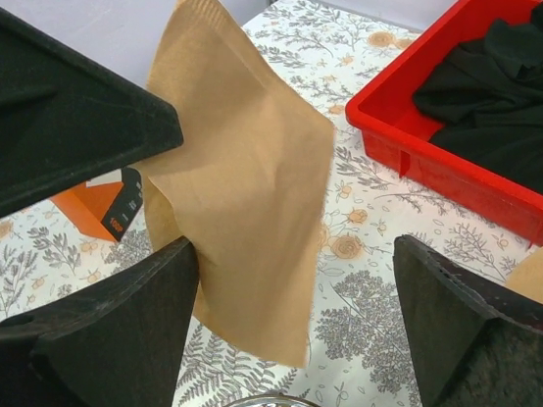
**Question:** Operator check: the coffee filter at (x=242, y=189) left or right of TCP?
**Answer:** Left.

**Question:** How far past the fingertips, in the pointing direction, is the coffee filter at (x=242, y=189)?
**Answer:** 1.2 cm.

